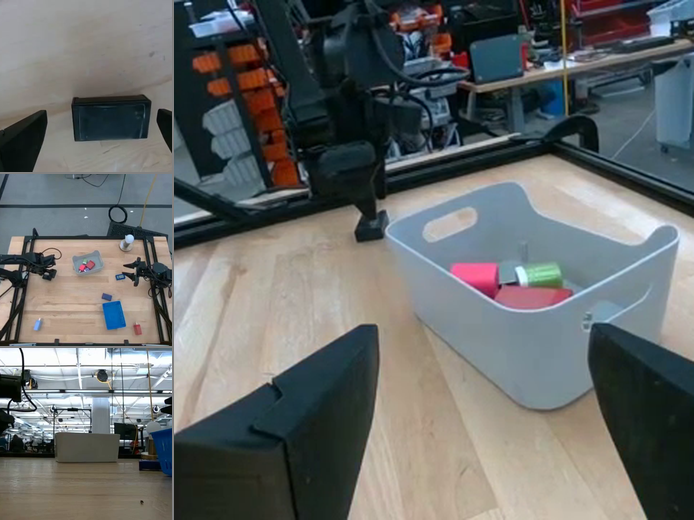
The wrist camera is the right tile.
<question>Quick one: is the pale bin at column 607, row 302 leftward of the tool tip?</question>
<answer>no</answer>
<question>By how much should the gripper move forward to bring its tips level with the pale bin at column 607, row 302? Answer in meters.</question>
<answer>0.148m more.</answer>
